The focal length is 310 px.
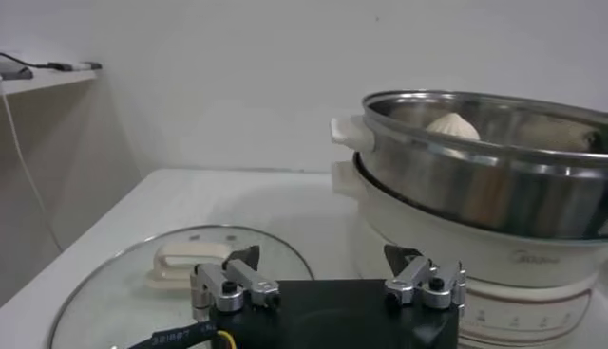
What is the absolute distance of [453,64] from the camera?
0.62 metres

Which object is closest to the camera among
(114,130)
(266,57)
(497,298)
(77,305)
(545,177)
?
(545,177)

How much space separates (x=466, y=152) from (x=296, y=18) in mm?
466

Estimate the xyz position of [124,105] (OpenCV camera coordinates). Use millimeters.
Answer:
(-387, -152, 657)

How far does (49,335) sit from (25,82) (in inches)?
14.80

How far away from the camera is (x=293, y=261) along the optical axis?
16.96 inches

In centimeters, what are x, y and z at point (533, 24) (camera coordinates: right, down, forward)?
(42.8, -29.0, 58.4)

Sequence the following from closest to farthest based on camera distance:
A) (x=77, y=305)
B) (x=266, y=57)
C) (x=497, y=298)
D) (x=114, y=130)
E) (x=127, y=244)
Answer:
(x=497, y=298)
(x=77, y=305)
(x=127, y=244)
(x=266, y=57)
(x=114, y=130)

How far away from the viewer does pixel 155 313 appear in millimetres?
344

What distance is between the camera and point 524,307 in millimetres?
285

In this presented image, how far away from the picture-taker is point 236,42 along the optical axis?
60.5 cm

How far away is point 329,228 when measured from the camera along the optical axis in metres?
0.52

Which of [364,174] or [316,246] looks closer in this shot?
[364,174]

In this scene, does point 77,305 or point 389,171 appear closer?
point 389,171

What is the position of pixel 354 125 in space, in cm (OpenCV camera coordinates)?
(5.3, -5.8, 34.9)

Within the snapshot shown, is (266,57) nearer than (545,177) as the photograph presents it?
No

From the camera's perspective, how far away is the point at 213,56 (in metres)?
0.62

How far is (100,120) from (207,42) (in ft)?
0.98

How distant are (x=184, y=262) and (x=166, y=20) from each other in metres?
0.48

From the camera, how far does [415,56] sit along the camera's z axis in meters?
0.61

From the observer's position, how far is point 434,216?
276 millimetres

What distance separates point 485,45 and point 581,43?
0.602ft

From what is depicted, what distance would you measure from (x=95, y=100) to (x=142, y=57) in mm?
144
